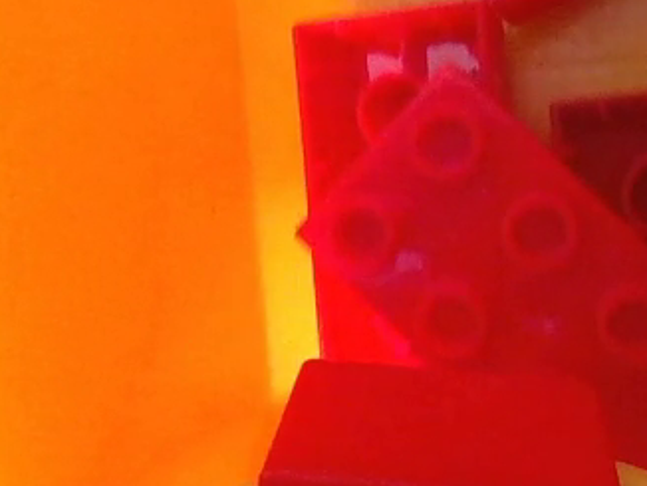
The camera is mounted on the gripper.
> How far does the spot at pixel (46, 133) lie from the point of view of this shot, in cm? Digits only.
10.9
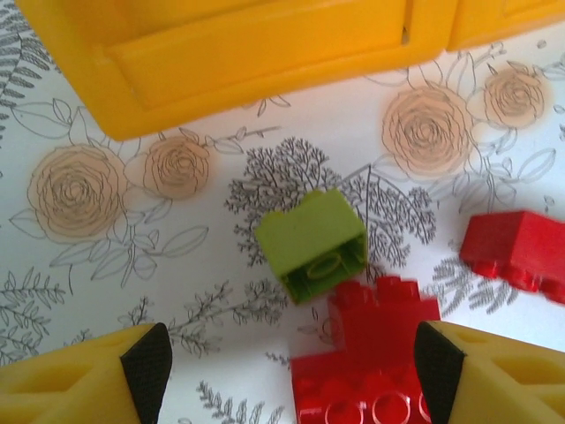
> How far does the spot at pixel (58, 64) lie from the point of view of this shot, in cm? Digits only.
9.5
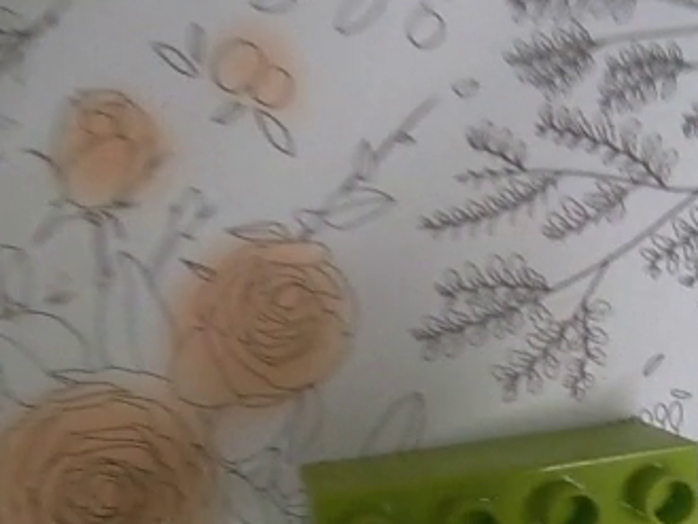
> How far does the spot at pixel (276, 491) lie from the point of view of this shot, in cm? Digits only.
14.0
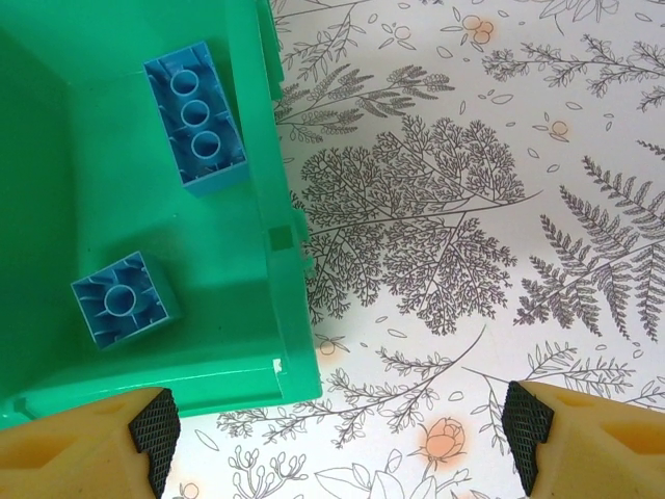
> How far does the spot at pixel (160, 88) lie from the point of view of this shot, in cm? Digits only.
18.7
